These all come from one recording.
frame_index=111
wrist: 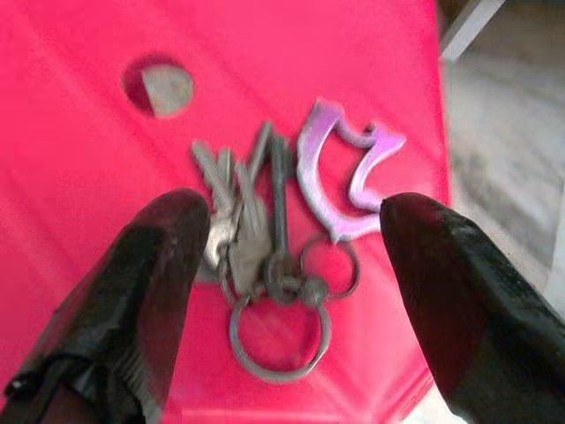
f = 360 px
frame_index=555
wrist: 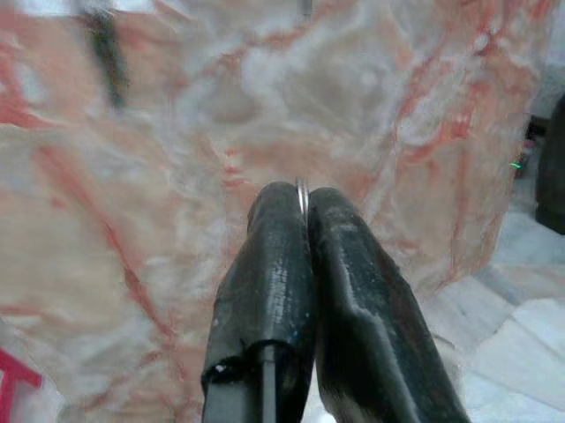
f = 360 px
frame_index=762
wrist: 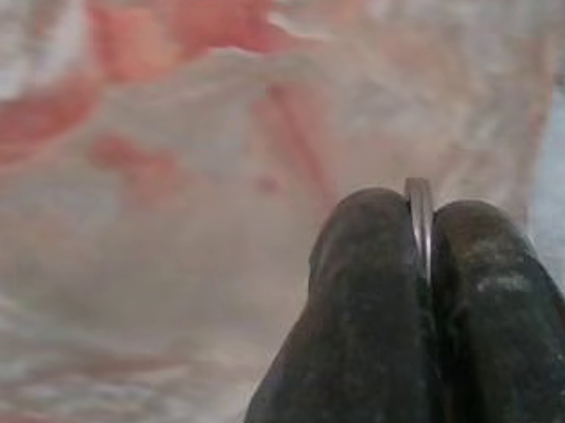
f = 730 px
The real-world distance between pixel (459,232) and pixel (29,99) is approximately 21.7 cm.
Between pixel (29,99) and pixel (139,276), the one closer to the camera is pixel (29,99).
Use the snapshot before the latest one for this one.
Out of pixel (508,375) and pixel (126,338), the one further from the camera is pixel (508,375).
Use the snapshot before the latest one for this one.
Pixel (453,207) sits 68.4 cm from the camera.
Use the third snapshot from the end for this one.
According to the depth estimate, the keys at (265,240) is 12.3 cm from the camera.
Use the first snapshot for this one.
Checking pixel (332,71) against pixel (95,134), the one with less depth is pixel (95,134).
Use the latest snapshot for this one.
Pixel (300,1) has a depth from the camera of 27.8 cm.
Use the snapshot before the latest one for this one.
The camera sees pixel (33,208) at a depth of 35.2 cm.
